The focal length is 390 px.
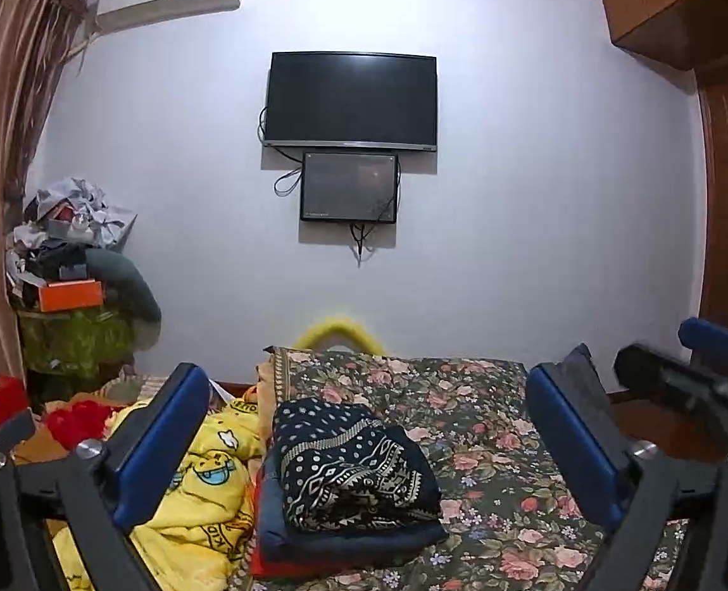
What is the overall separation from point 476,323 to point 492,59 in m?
1.24

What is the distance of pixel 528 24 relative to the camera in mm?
1454

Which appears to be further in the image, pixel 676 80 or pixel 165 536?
pixel 676 80

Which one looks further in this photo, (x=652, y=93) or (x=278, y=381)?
(x=652, y=93)

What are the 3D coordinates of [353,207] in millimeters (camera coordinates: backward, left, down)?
(-1532, 42, -351)

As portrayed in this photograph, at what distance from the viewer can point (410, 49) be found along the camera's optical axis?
1.48 m

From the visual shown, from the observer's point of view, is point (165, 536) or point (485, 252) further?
point (485, 252)

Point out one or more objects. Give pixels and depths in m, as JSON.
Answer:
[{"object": "navy patterned garment", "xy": [353, 467], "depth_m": 0.448}, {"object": "rumpled yellow blanket", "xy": [188, 489], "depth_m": 0.490}]

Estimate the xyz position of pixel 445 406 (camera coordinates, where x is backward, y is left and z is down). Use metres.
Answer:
(-0.840, -0.182, 0.253)

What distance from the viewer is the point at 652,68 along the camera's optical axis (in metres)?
1.50

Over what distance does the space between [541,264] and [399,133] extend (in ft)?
2.90

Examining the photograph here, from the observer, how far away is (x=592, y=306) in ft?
5.66

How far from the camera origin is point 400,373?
3.218 feet

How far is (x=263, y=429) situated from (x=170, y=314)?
120.2cm

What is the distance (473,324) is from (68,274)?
5.651 ft

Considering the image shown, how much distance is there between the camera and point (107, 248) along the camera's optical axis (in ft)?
4.68

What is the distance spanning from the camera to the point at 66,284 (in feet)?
3.74

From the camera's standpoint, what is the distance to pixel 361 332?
168.7 centimetres
